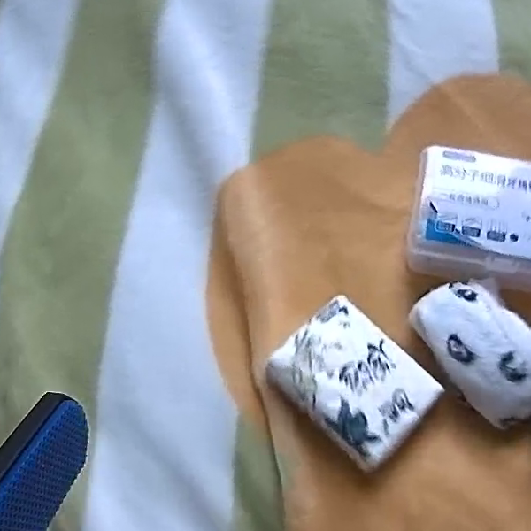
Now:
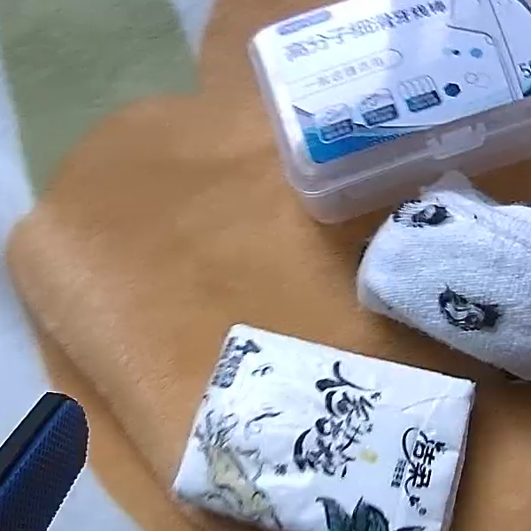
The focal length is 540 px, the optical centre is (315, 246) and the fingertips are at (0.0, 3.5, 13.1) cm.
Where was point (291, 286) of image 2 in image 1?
[376, 291]
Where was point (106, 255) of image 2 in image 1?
[279, 217]
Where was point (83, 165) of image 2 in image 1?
[288, 156]
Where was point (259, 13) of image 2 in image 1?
[436, 125]
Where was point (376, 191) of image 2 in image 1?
[447, 268]
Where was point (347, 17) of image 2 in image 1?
[483, 166]
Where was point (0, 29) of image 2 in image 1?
[269, 33]
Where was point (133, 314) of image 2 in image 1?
[281, 259]
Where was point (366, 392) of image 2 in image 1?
[389, 361]
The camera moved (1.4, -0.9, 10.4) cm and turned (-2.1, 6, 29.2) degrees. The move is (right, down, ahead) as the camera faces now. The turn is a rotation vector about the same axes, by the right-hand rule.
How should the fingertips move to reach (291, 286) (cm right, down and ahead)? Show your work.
Same point in image 1: (376, 291)
Lens distortion: small
Without the rotation = (376, 291) rotated by (2.1, -6, -29.2) degrees = (331, 251)
Parallax in x = 331 - 291 = 40 px
Pixels from centre = 331 - 315 = 16 px
Depth = (focal length * move right - pixels from centre * move ahead) / parallax = (540 * 1.4 - 16 * 10.4) / 40 = (756 - 166.4) / 40 = 589.6 / 40 = 14.7 cm
Right of the camera = (x - centre x) * depth / focal length = (291 - 315) * 14.7 / 540 = -0.7 cm
Down from the camera = (y - centre y) * depth / focal length = (286 - 246) * 14.7 / 540 = 1.1 cm
Offset = (right, down, depth) - fingertips = (-0.7, 1.1, 14.7) - (0.0, 3.5, 13.1) = (-0.7, -2.4, 1.6) cm
Between the fingers? no
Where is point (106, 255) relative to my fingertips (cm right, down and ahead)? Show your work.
Same point in image 1: (279, 217)
Lens distortion: too large to triangulate
Estimated depth ≈ 15.2 cm
Right of the camera ≈ -6.2 cm
Down from the camera ≈ 0.3 cm
Offset = (right, down, depth) - fingertips = (-6.2, 0.3, 15.2) - (0.0, 3.5, 13.1) = (-6.2, -3.2, 2.1) cm
Between the fingers? no
